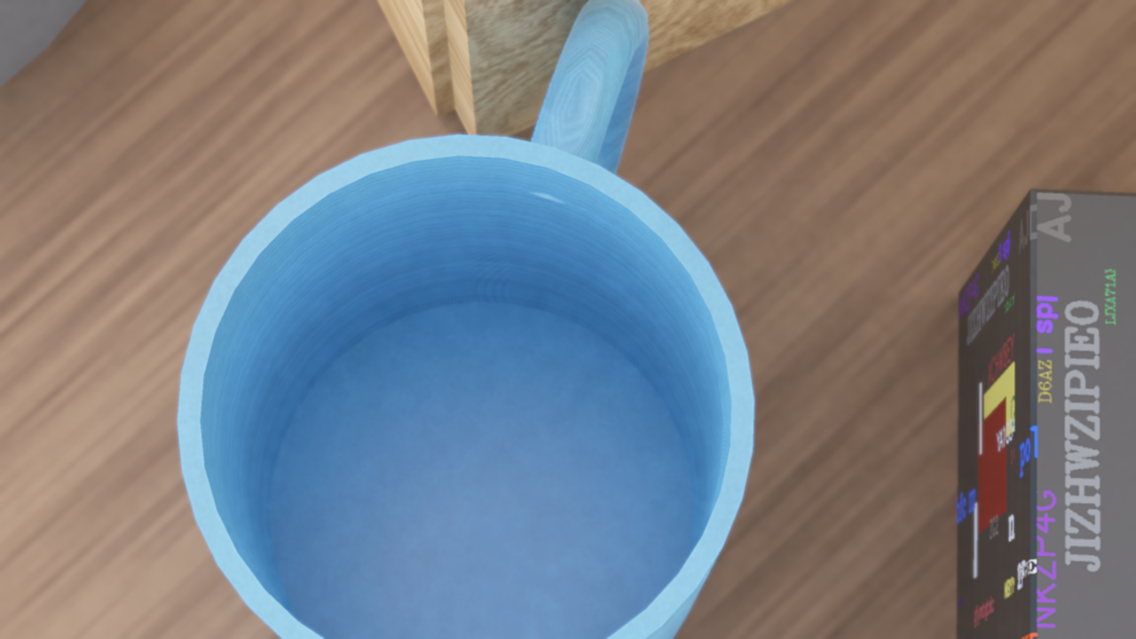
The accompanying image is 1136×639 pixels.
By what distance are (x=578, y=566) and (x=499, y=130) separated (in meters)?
0.08

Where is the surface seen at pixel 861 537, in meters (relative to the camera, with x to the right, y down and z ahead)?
(0.049, 0.037, 0.433)

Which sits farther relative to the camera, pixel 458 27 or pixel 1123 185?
pixel 1123 185

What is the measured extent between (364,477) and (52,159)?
7.9cm

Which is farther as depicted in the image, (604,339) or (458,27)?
(604,339)

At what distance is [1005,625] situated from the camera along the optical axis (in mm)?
382

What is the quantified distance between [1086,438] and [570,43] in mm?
93

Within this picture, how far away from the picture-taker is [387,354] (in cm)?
43.5

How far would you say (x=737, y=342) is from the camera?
13.56 inches

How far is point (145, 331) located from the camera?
439mm

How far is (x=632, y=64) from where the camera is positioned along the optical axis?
0.40 metres

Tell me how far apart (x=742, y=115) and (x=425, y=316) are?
6.6 centimetres

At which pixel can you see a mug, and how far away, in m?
[473,386], 0.434 m

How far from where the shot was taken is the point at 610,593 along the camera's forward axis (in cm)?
42.6

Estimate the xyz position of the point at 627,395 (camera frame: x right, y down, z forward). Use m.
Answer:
(0.010, 0.013, 0.434)

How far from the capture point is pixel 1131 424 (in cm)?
36.8

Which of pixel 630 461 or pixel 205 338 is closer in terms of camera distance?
pixel 205 338

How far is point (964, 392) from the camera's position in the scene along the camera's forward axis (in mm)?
431
